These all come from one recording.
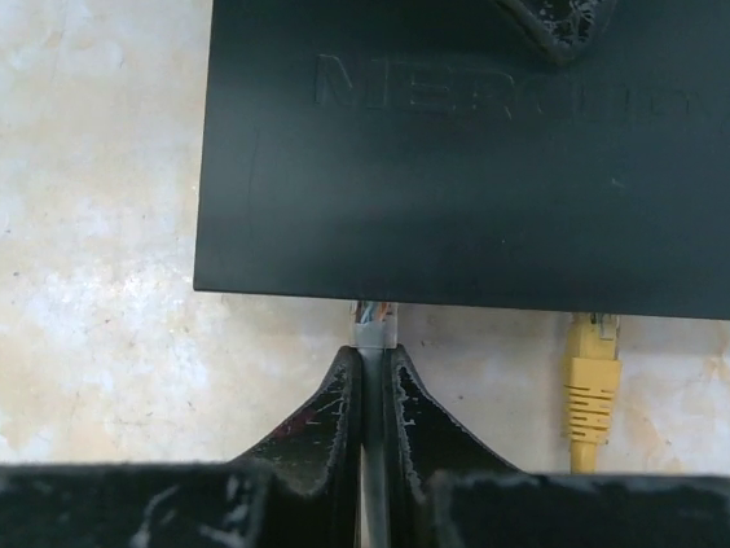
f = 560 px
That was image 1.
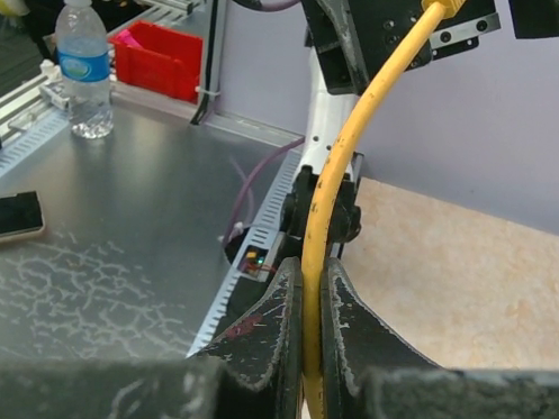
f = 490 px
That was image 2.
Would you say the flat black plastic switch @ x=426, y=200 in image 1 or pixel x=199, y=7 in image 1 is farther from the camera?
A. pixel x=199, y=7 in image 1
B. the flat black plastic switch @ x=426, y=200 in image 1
A
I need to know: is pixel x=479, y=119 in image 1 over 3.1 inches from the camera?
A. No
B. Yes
B
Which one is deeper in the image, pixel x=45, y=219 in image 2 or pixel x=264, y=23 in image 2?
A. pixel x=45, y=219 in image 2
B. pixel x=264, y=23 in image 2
B
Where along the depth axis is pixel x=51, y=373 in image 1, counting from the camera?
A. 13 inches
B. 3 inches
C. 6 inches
C
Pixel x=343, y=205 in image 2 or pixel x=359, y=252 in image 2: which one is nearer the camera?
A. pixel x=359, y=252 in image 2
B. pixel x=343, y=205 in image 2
B
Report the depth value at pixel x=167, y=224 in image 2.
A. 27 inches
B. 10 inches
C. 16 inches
A
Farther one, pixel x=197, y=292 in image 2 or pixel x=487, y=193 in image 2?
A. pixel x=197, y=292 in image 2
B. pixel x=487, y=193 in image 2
B
